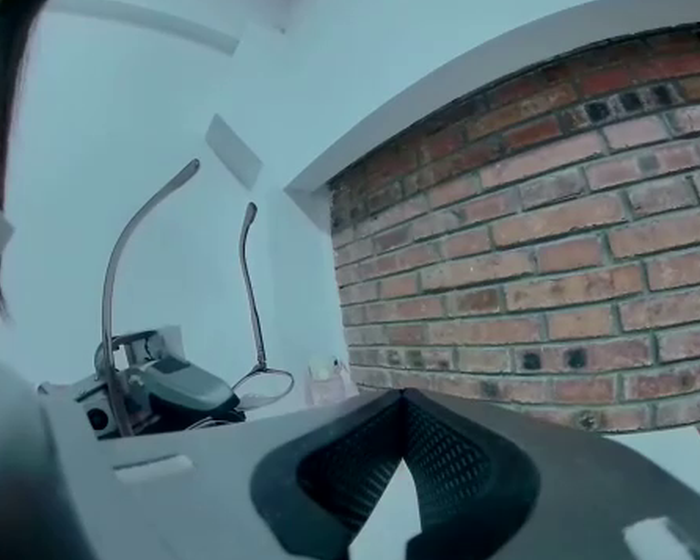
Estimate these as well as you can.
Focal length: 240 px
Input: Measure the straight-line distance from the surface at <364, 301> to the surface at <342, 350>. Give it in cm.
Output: 18.1 cm
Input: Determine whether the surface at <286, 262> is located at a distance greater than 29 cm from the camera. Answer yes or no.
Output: yes
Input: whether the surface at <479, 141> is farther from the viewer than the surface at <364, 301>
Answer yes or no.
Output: no
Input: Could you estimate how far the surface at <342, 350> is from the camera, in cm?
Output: 72.5 cm
